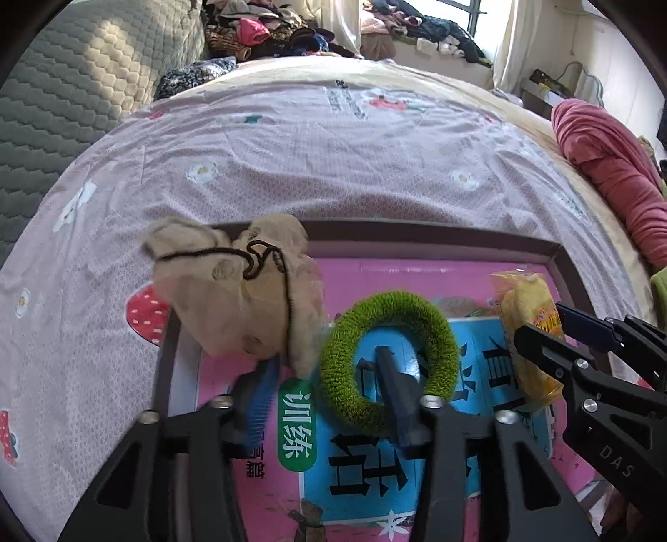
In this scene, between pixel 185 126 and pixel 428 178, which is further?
pixel 185 126

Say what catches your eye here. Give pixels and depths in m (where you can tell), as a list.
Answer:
- bed (317,167): 0.224 m
- green hair ring (390,361)
- beige scrunchie (238,288): 0.106 m

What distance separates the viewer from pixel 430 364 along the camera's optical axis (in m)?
0.128

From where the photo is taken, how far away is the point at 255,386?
0.087m

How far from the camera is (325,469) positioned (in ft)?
0.347

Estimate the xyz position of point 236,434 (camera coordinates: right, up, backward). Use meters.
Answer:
(-0.029, -0.046, -0.067)

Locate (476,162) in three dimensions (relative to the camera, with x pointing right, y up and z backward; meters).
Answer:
(0.184, 0.155, -0.258)

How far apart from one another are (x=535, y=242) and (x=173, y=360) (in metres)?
0.274

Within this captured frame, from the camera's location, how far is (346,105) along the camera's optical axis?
0.340 m

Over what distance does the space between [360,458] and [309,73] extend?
2.895ft

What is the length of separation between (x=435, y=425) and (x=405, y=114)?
428 millimetres

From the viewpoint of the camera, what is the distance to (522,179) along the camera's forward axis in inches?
9.72

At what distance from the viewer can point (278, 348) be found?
11.6cm

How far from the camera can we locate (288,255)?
12.0cm

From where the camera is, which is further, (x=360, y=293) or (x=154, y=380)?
(x=360, y=293)

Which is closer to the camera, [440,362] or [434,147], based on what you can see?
[440,362]

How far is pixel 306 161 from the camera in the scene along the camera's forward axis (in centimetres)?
22.8

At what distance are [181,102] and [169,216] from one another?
0.412 metres
